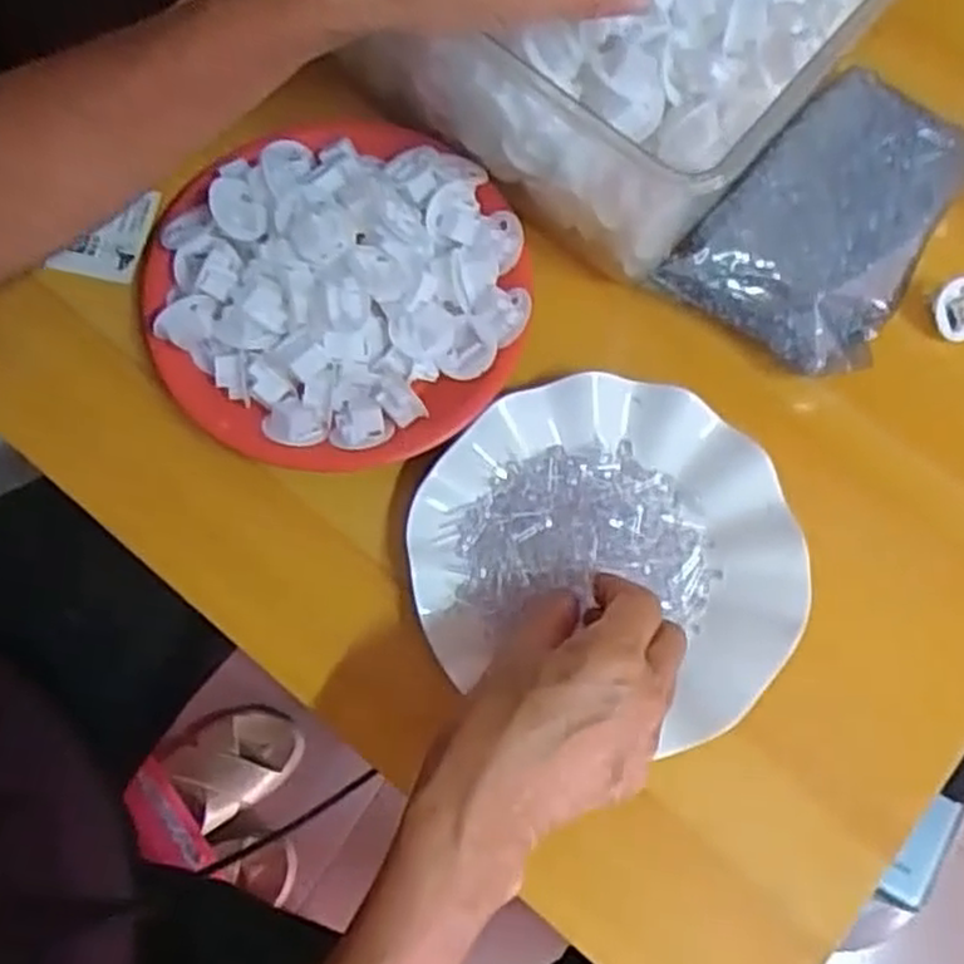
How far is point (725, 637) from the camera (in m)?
0.428
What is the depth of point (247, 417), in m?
0.434
